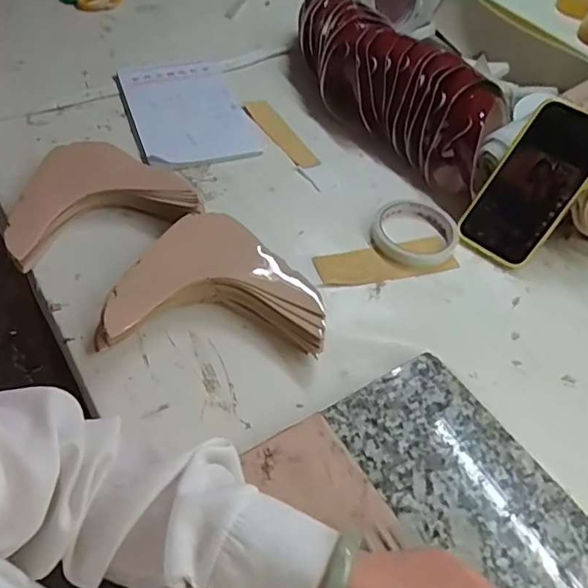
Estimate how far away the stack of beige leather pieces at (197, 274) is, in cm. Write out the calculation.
Endpoints: (102, 307), (325, 313)
Physical size ≈ 21.6 cm
Size in pixels = √((325 − 102)² + (313 − 307)²) = 223 px
Focal length ≈ 550 px
Depth = focal length × physical size / size in pixels = 550 × 21.6 / 223 = 53.3 cm
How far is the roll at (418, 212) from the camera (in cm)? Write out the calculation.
Endpoints: (370, 234), (458, 234)
Physical size ≈ 9.6 cm
Size in pixels = 458 − 370 = 88 px
Depth = focal length × physical size / size in pixels = 550 × 9.6 / 88 = 60.0 cm
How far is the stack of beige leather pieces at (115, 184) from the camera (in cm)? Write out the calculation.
Endpoints: (4, 244), (187, 180)
Physical size ≈ 20.8 cm
Size in pixels = √((187 − 4)² + (244 − 180)²) = 194 px
Depth = focal length × physical size / size in pixels = 550 × 20.8 / 194 = 59.0 cm
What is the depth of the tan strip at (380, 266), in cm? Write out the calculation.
Endpoints: (320, 278), (452, 255)
Physical size ≈ 14.2 cm
Size in pixels = √((452 − 320)² + (278 − 255)²) = 134 px
Depth = focal length × physical size / size in pixels = 550 × 14.2 / 134 = 58.3 cm
